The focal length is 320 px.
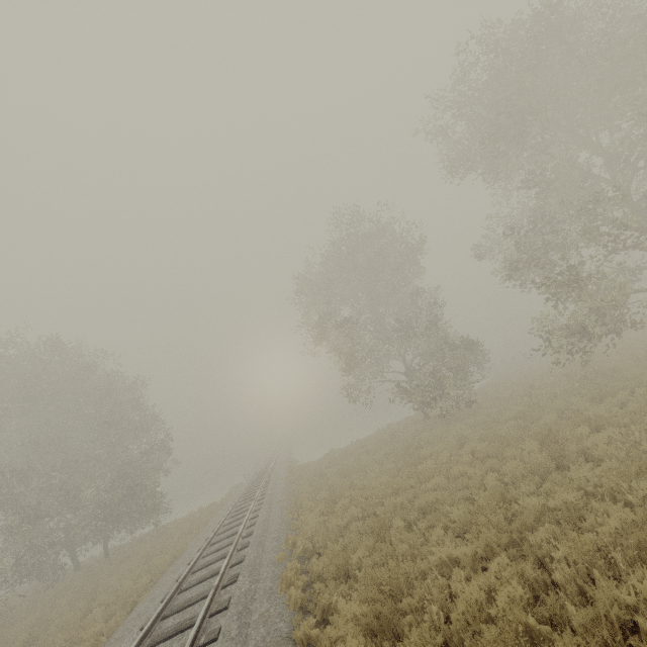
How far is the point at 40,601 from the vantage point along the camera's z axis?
18.6 meters

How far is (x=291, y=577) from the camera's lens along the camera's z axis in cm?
757

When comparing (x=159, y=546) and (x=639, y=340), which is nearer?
(x=159, y=546)

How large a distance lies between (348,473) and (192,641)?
12.2 meters

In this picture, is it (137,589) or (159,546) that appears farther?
(159,546)

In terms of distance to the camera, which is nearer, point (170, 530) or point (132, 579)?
point (132, 579)

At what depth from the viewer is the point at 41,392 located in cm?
2173

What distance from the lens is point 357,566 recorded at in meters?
7.89

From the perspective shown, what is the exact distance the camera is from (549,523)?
6.51 meters

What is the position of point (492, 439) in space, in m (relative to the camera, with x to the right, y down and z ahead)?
(6.89, 4.71, 13.17)

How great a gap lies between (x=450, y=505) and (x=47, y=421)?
2558cm

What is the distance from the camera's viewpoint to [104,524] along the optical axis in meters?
23.1

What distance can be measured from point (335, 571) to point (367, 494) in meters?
5.49

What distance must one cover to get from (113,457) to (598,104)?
111 feet

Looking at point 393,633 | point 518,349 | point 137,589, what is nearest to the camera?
point 393,633

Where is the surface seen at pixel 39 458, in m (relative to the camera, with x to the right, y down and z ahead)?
(-19.65, 9.35, 22.42)

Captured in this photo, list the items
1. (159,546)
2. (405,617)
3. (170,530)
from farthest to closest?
(170,530) → (159,546) → (405,617)

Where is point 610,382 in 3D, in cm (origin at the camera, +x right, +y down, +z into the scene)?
(1208, 249, 1363)

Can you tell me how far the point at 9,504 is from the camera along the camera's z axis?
18953 mm

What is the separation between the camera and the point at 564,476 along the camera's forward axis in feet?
26.8

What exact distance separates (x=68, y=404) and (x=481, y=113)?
29.6 m

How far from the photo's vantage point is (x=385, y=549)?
7.45m

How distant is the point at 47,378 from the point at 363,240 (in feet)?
78.4
